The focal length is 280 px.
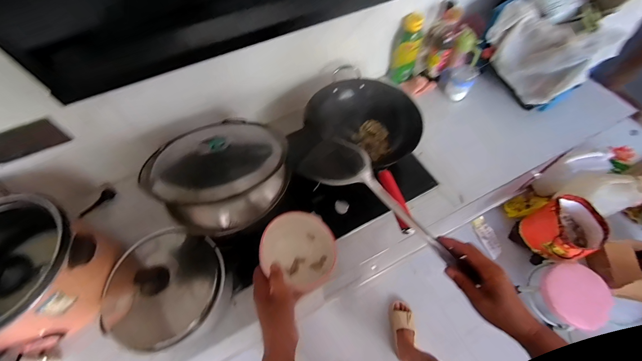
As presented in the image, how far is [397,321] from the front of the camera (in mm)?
1308

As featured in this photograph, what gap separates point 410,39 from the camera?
947 millimetres

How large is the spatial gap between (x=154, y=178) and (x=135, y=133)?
292mm

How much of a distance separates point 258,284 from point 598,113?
130.8cm

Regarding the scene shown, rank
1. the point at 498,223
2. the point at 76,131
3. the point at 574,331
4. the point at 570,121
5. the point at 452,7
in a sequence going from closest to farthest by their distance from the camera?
the point at 76,131 < the point at 452,7 < the point at 570,121 < the point at 574,331 < the point at 498,223

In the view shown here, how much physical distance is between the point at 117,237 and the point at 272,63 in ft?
2.484

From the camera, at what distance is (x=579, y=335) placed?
117.4 centimetres

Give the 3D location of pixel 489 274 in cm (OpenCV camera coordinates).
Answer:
(25.1, 14.0, 41.8)

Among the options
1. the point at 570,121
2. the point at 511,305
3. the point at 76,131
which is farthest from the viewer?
the point at 570,121

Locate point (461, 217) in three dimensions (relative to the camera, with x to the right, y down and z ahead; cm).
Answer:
(68.9, 18.5, 138.0)

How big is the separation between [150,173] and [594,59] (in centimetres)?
121.0

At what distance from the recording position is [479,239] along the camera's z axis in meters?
1.487

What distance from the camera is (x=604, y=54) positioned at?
2.623ft

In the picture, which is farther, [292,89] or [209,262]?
[292,89]

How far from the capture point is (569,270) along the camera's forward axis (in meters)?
1.170

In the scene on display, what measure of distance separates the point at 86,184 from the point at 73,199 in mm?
53

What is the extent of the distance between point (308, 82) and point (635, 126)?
1449mm

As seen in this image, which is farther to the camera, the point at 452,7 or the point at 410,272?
the point at 410,272

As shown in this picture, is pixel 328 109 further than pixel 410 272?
No

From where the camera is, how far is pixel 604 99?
38.57 inches

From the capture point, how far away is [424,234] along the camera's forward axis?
465mm

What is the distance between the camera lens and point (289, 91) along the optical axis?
0.977 metres

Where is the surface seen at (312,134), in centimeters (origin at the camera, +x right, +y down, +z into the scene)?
(-2.4, -12.4, 76.5)
